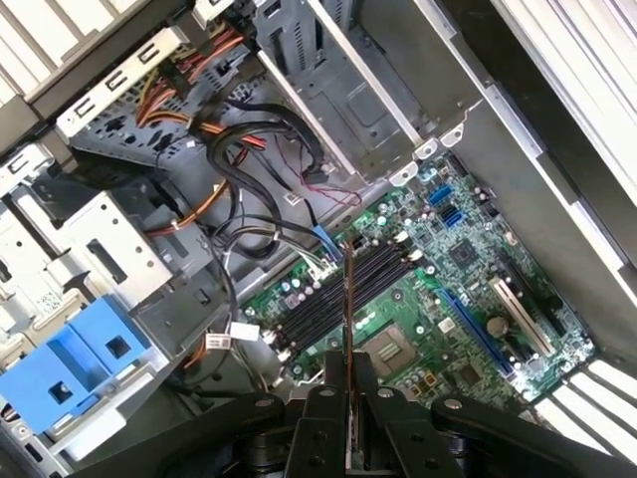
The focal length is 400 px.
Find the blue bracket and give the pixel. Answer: (75, 363)
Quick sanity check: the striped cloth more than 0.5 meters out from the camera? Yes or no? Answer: not in the image
